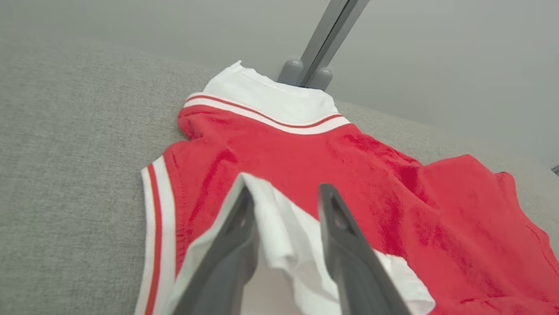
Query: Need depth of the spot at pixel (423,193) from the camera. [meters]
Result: Close to 0.254 m.
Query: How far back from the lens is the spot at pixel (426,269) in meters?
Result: Its depth is about 0.213 m.
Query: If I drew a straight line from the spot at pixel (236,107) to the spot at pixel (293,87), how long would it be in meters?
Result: About 0.092 m, straight-line.
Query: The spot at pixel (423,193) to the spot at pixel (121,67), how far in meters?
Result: approx 0.276 m
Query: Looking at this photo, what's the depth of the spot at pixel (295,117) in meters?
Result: The spot at pixel (295,117) sits about 0.285 m away.
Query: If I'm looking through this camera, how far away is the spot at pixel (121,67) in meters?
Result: Looks like 0.249 m.
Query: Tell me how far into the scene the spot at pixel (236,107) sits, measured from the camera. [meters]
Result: Somewhere near 0.253 m.
